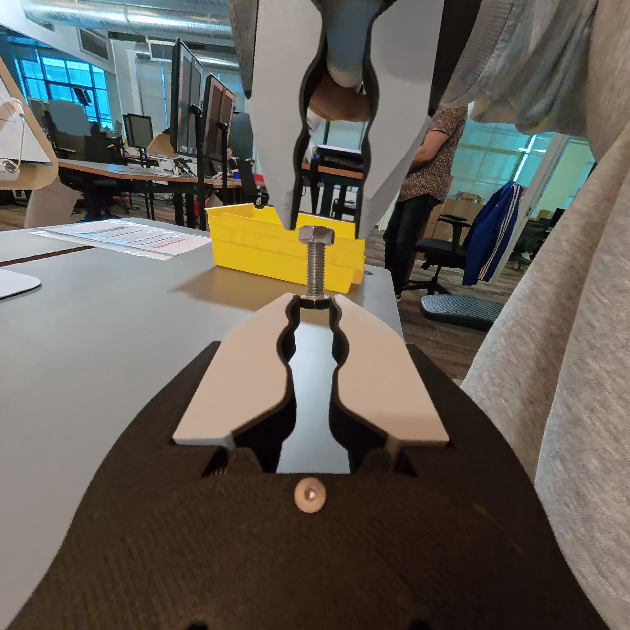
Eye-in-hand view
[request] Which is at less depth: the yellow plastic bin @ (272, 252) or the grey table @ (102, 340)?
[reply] the grey table
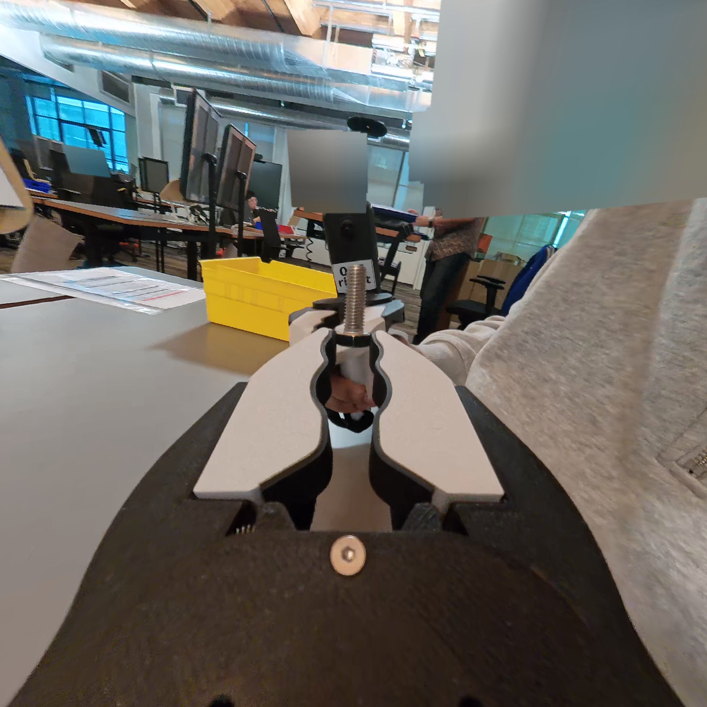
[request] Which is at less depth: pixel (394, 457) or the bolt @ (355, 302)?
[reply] pixel (394, 457)
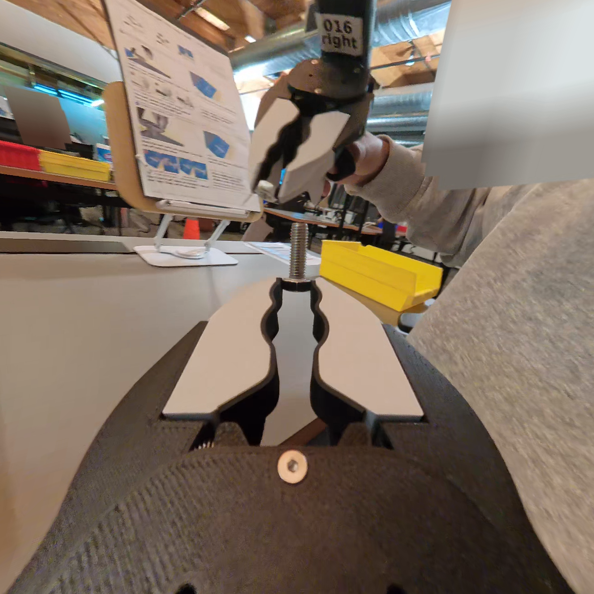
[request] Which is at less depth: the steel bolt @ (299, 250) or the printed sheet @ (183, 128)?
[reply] the steel bolt
